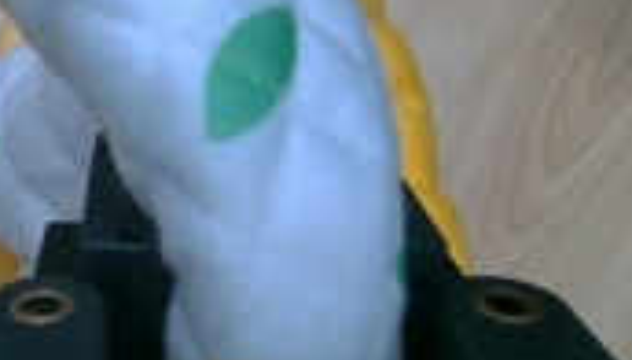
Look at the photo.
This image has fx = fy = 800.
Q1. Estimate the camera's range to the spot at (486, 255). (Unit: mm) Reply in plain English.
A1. The spot at (486, 255) sits 301 mm from the camera.

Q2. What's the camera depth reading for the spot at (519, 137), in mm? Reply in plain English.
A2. The camera is separated from the spot at (519, 137) by 322 mm.

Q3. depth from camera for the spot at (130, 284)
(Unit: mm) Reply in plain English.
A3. From where the picture was taken, the spot at (130, 284) is about 77 mm away.

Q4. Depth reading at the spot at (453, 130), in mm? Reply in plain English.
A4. The estimated depth of the spot at (453, 130) from the camera is 318 mm.

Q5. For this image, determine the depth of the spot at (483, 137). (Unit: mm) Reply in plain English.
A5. The spot at (483, 137) is at a depth of 319 mm.

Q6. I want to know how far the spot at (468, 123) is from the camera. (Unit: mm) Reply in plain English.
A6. The depth at the spot at (468, 123) is 321 mm.

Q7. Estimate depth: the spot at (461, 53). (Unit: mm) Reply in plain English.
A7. Looking through the camera, the spot at (461, 53) is about 332 mm away.

